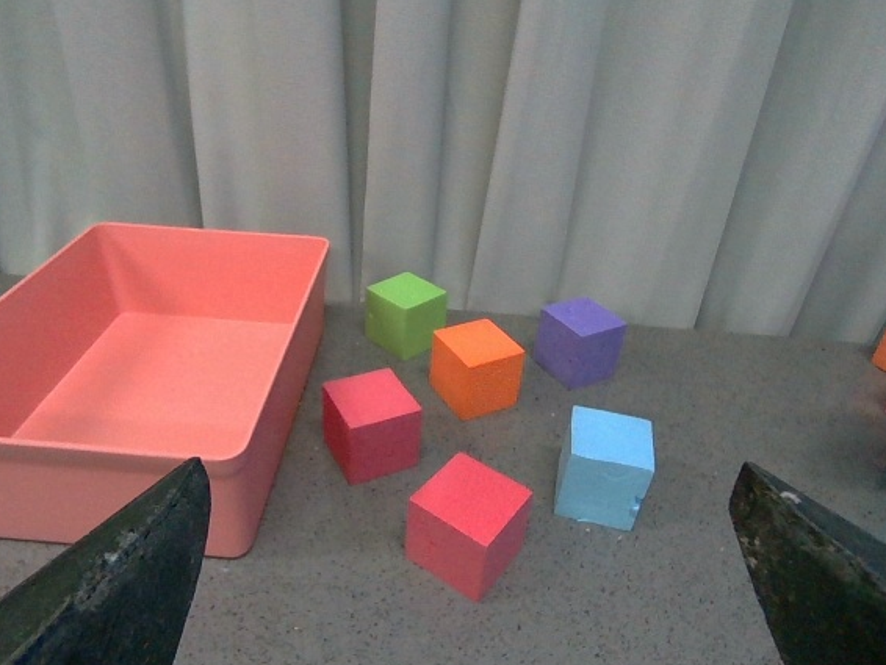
- When the block @ (468,515) is moved over to the purple cube @ (581,337), does it end up farther from the camera or closer to it?
- farther
- Is the 4cm finger gap too small to fit the purple cube @ (581,337)?
- yes
- Ignoring horizontal offset, is the block @ (468,515) down or up from the purple cube @ (581,337) in the frame?
- down
